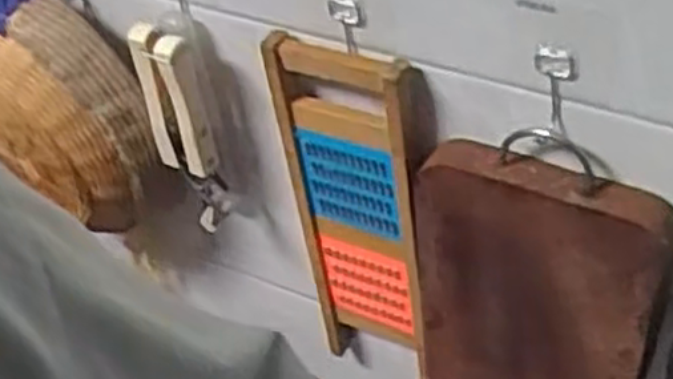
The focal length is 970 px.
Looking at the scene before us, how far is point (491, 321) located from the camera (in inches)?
27.69

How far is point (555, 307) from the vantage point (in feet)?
2.144

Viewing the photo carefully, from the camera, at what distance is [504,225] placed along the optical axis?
0.620m

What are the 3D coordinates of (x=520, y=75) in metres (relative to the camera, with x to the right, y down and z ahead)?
(0.110, -0.069, 0.582)

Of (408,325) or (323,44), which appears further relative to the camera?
(408,325)

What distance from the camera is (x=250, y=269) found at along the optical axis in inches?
34.92

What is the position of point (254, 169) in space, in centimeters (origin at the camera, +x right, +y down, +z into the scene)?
(-6.6, -1.6, 78.8)

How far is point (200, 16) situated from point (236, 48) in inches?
1.33

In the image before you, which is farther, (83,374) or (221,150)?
(221,150)

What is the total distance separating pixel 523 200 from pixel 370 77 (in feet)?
0.411

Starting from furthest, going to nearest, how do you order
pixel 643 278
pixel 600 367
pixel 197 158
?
pixel 197 158, pixel 600 367, pixel 643 278

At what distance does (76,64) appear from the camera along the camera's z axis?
717mm

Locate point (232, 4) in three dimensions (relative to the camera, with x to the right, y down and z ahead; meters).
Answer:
(-0.072, -0.127, 0.671)

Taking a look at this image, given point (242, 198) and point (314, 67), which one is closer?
point (314, 67)

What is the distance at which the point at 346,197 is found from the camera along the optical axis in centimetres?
71.4

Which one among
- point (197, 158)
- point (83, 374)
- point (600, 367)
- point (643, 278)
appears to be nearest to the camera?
point (83, 374)

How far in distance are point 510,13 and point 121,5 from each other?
32.0 centimetres

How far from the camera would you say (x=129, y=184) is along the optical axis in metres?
0.761

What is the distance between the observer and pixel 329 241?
767 mm

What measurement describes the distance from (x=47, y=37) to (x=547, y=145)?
0.367 meters

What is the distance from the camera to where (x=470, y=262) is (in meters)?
0.669

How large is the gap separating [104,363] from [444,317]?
447mm

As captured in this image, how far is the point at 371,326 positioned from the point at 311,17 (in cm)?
30.8
